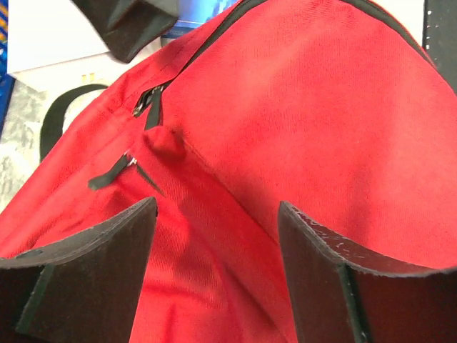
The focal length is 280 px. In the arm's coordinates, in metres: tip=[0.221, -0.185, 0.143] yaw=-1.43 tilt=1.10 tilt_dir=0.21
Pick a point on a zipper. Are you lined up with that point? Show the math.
Zipper: at (103, 180)
Where the gripper would land, going straight down: (231, 215)
Error right in the picture ≈ -0.112 m
Error up in the picture ≈ 0.029 m
Picture right, in the arm's axes = (cos(yaw), sin(yaw)) = (cos(-1.43), sin(-1.43)) = (0.140, -0.990)
Picture up, in the arm's axes = (-sin(yaw), cos(yaw)) = (0.990, 0.140)
Move = error right × picture right + error up × picture up = -0.112 × (0.140, -0.990) + 0.029 × (0.990, 0.140) = (0.013, 0.115) m
Target = tip + move = (0.221, -0.185) + (0.013, 0.115) = (0.234, -0.070) m
Distance to move = √(0.013² + 0.115²) = 0.116 m
Lined up (within 0.02 m)? 0.116 ≥ 0.02, so no
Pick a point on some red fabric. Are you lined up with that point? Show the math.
Red fabric: at (310, 108)
Where the gripper would land, going straight down: (231, 215)
Error right in the picture ≈ 0.063 m
Error up in the picture ≈ 0.085 m
Picture right, in the arm's axes = (cos(yaw), sin(yaw)) = (cos(-1.43), sin(-1.43)) = (0.140, -0.990)
Picture up, in the arm's axes = (-sin(yaw), cos(yaw)) = (0.990, 0.140)
Move = error right × picture right + error up × picture up = 0.063 × (0.140, -0.990) + 0.085 × (0.990, 0.140) = (0.093, -0.050) m
Target = tip + move = (0.221, -0.185) + (0.093, -0.050) = (0.314, -0.235) m
Distance to move = √(0.093² + (-0.050)²) = 0.106 m
Lined up (within 0.02 m)? 0.106 ≥ 0.02, so no
